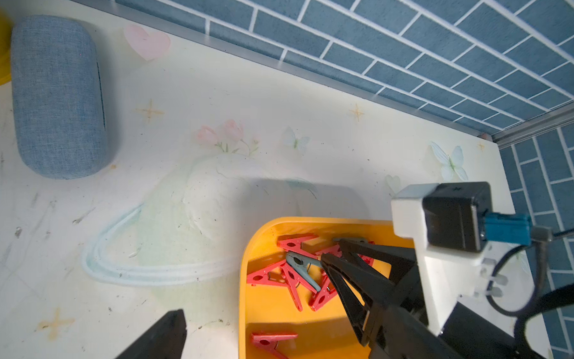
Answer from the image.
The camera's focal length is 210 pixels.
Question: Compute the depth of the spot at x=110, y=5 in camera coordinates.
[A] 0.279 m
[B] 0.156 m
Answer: A

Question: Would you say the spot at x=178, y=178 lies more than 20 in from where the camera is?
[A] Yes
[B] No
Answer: B

